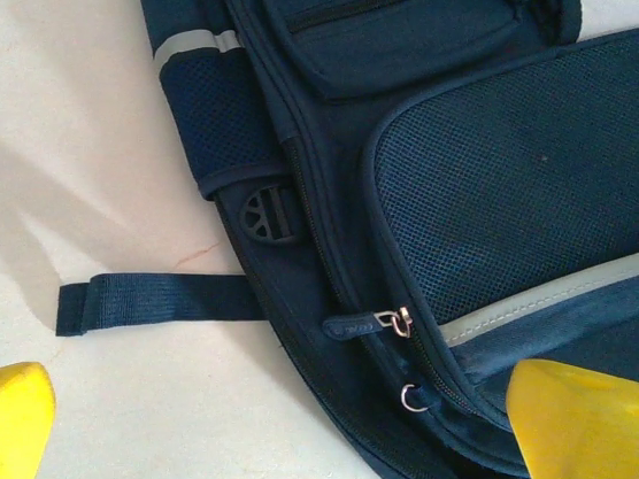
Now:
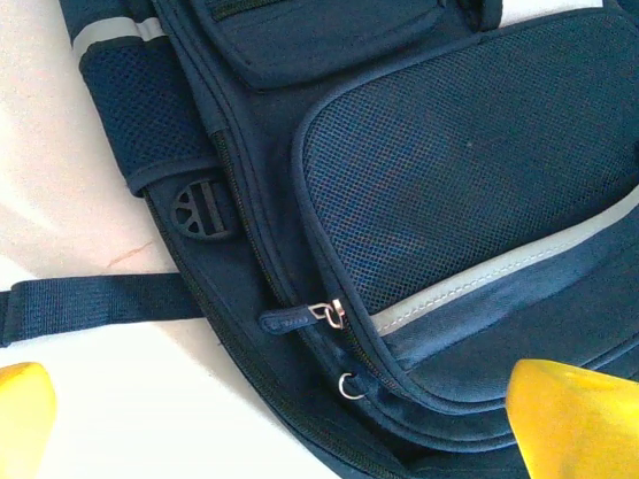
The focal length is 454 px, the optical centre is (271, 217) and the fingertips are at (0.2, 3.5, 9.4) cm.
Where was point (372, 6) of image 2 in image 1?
[447, 19]
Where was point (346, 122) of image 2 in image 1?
[418, 132]
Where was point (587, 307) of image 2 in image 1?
out of view
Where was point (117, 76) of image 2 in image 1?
[195, 85]
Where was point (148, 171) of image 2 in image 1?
[220, 176]
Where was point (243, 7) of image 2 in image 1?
[318, 20]
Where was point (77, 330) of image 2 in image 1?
[147, 323]
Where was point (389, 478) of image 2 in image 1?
out of view
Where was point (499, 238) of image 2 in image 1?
[575, 255]
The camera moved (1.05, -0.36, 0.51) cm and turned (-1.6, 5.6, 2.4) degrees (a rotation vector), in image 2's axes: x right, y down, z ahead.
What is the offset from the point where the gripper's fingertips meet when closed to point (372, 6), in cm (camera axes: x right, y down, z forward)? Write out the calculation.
Same point in image 1: (447, 19)
Lens distortion: small
With the camera's turn undone = (447, 19) rotated by (1.6, -5.6, -2.4) degrees = (391, 4)
Disparity in x = 391 - 372 = 19 px
Pixels from centre = 391 - 271 = 120 px
Depth = (focal length · move right - pixels from centre · move ahead) / disparity = (454 · 1.05 - 120 · 0.51) / 19 = (476.7 - 61.2) / 19 = 415.5 / 19 = 21.9 cm
Right of the camera = (x - centre x) · depth / focal length = (372 - 271) · 21.9 / 454 = 4.9 cm
Down from the camera = (y - centre y) · depth / focal length = (6 - 217) · 21.9 / 454 = -10.2 cm
From the fingertips = (right, down, depth) - fingertips = (4.9, -10.2, 21.9) - (0.2, 3.5, 9.4) = (4.7, -13.7, 12.5) cm
Between the fingers? no
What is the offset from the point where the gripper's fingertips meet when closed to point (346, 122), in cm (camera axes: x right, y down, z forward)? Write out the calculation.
Same point in image 1: (418, 132)
Lens distortion: small
With the camera's turn undone = (418, 132) rotated by (1.6, -5.6, -2.4) degrees = (367, 116)
Disparity in x = 367 - 346 = 21 px
Pixels from centre = 367 - 271 = 96 px
Depth = (focal length · move right - pixels from centre · move ahead) / disparity = (454 · 1.05 - 96 · 0.51) / 21 = (476.7 - 48.96) / 21 = 427.74 / 21 = 20.4 cm
Right of the camera = (x - centre x) · depth / focal length = (346 - 271) · 20.4 / 454 = 3.4 cm
Down from the camera = (y - centre y) · depth / focal length = (122 - 217) · 20.4 / 454 = -4.3 cm
From the fingertips = (right, down, depth) - fingertips = (3.4, -4.3, 20.4) - (0.2, 3.5, 9.4) = (3.2, -7.8, 11.0) cm
Between the fingers? no
